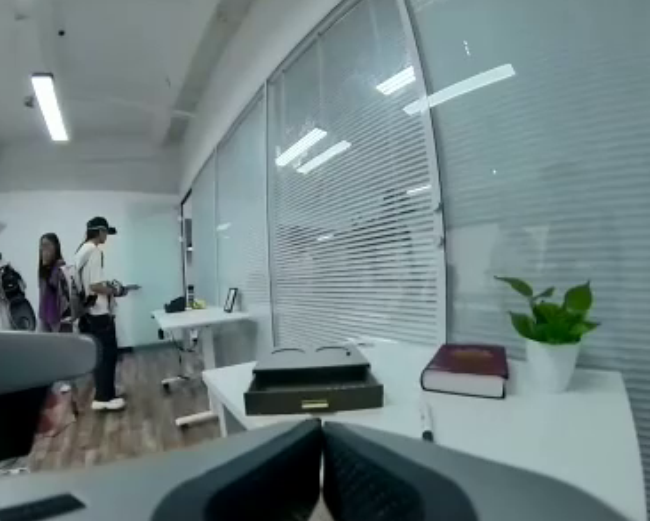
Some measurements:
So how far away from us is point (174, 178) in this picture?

411.8 centimetres

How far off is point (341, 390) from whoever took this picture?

40.9 centimetres

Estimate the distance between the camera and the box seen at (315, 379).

50.9 centimetres

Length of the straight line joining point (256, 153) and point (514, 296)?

177.6 centimetres

